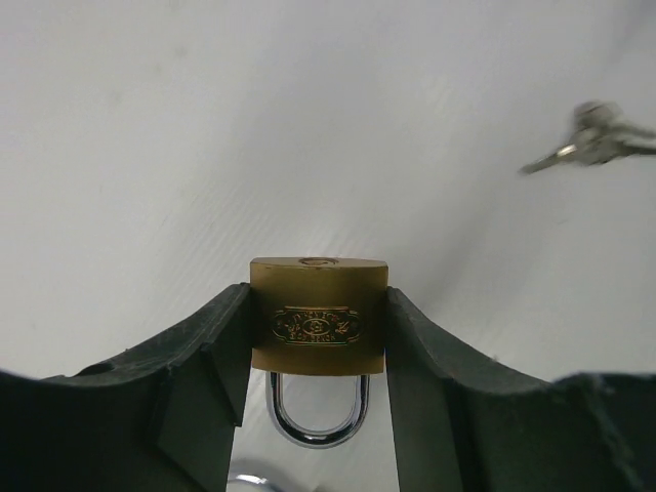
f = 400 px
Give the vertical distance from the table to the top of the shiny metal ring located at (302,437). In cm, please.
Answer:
6.3 centimetres
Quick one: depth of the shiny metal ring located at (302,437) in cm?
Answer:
15.4 centimetres
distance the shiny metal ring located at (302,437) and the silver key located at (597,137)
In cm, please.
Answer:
20.9 centimetres
